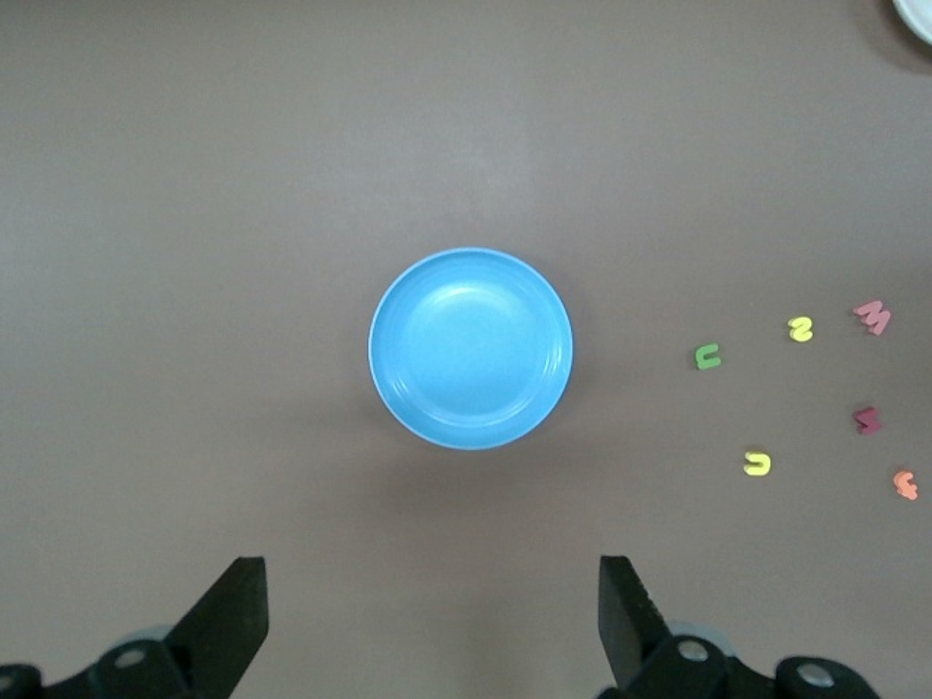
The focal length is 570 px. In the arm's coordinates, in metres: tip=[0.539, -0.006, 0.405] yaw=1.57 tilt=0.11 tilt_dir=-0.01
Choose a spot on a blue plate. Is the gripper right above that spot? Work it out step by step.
Blue plate: at (471, 335)
Spot straight below the gripper: (460, 338)
Gap right in the image ≈ 0.011 m
Gap up in the image ≈ 0.002 m
Image right, in the arm's axes = (cos(yaw), sin(yaw)) = (cos(1.57), sin(1.57)) = (0.001, 1.000)
Image up, in the arm's axes = (-sin(yaw), cos(yaw)) = (-1.000, 0.001)
Move = gap right · image right + gap up · image up = 0.011 · (0.001, 1.000) + 0.002 · (-1.000, 0.001) = (-0.002, 0.011) m
New position = tip + move = (0.539, -0.006) + (-0.002, 0.011) = (0.537, 0.005) m
Distance to move = √((-0.002)² + 0.011²) = 0.011 m
Lined up (within 0.02 m)? 0.011 < 0.02, so yes
